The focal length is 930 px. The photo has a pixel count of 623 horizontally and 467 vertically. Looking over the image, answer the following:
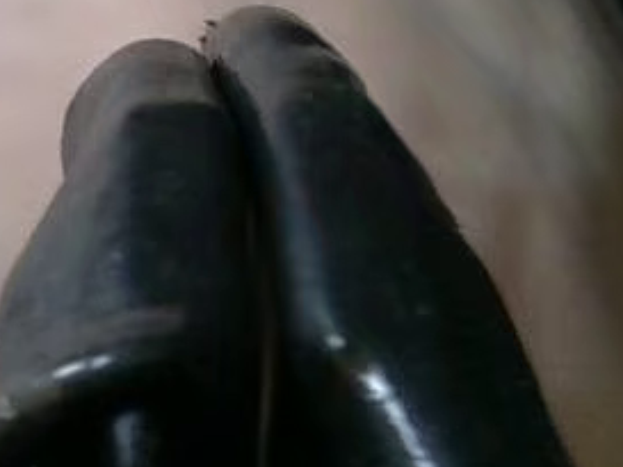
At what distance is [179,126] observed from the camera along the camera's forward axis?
0.067 meters

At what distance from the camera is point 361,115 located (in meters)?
0.072

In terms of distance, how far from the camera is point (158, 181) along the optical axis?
62 mm

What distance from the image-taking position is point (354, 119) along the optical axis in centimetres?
7.0

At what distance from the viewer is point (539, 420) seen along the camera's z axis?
68mm

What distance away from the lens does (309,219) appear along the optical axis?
0.064 m

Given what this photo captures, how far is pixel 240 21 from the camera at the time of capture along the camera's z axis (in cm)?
8.8

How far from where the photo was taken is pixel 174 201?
61 millimetres
